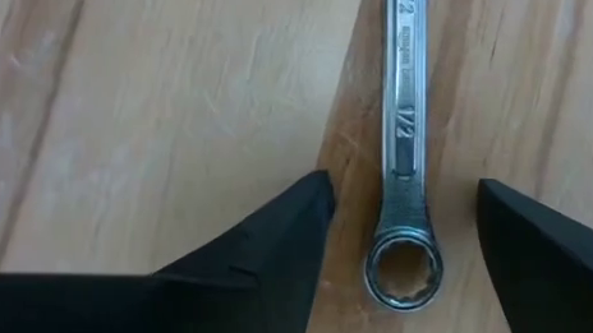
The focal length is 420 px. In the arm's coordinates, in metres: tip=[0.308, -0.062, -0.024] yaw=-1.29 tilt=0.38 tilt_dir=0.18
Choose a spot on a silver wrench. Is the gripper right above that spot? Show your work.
Silver wrench: pixel (405, 86)
Spot straight below the gripper: (398, 198)
Gap right in the image: about -0.002 m
Gap up in the image: about 0.027 m
Image right, in the arm's axes = (cos(yaw), sin(yaw)) = (cos(-1.29), sin(-1.29)) = (0.277, -0.961)
Image up, in the arm's axes = (-sin(yaw), cos(yaw)) = (0.961, 0.277)
Move = gap right * image right + gap up * image up = -0.002 * (0.277, -0.961) + 0.027 * (0.961, 0.277) = (0.025, 0.009) m
Target = tip + move = (0.308, -0.062) + (0.025, 0.009) = (0.333, -0.053) m
Distance to move = sqrt(0.025^2 + 0.009^2) = 0.027 m
Lined up (within 0.02 m)? 0.027 >= 0.02, so no
